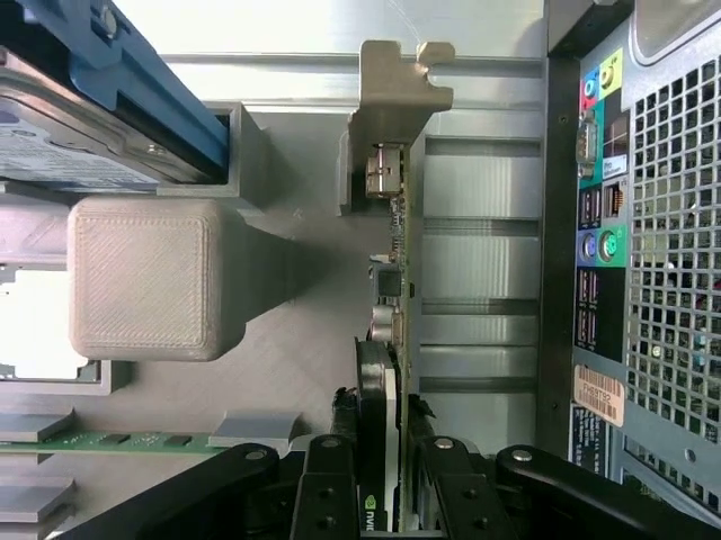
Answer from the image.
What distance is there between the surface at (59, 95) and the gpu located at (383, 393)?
About 10.8 cm.

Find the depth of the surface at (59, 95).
Somewhere near 8.9 cm.

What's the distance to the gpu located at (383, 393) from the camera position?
About 13.3 cm.

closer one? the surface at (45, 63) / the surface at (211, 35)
The surface at (45, 63) is closer to the camera.

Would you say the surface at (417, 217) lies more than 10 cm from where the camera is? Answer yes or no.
yes

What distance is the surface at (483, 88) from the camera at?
Approximately 21.8 cm.

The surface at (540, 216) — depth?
21.7 cm or so.

